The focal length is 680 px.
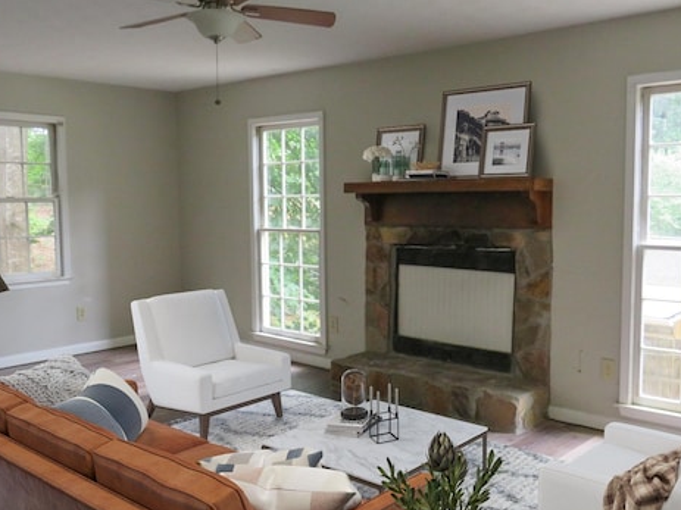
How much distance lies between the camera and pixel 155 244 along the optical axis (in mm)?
6704

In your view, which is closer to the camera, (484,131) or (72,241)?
(484,131)

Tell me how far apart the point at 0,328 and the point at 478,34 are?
173 inches

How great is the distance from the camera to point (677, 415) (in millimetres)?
3824

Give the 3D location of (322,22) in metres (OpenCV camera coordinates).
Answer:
(-0.08, -1.02, 3.02)

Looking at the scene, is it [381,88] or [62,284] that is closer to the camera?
[381,88]

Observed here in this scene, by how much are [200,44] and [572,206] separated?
8.56 feet

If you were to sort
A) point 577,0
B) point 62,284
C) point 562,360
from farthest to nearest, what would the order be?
point 62,284, point 562,360, point 577,0

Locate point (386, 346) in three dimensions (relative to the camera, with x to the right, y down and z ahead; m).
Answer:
(0.34, 0.68, 5.13)

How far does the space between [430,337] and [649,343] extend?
1.47 metres

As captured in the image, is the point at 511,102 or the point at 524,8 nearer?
the point at 524,8

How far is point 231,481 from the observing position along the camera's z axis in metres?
1.70

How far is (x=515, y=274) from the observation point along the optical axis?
4399mm

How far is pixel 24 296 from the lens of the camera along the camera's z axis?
581cm

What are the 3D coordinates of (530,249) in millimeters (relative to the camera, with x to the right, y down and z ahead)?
(1207, -37, 4315)

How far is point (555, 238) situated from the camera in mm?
4241

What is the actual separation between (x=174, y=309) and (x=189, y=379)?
0.63m

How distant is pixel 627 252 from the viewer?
3.94m

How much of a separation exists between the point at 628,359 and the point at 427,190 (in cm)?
161

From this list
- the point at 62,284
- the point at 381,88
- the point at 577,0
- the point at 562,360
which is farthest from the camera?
the point at 62,284

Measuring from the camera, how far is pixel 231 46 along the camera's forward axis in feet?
15.1

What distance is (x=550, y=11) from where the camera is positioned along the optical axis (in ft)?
12.3

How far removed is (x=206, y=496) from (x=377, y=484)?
45.7 inches
